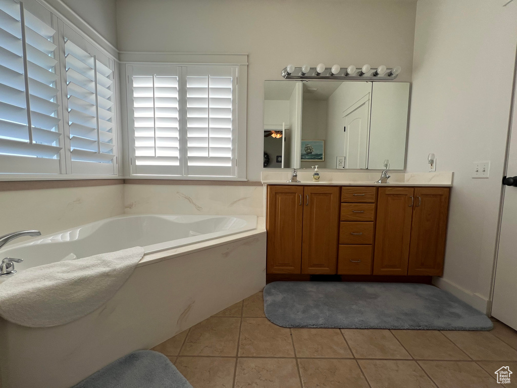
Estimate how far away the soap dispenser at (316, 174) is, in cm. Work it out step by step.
Endpoints: (316, 165), (316, 181)
Physical size ≈ 16.1 cm
Apparent size = 181 - 165 = 16 px
Focal length ≈ 220 px
Distance from the camera = focal length * physical size / apparent size = 220 * 16.1 / 16 = 221.4 cm
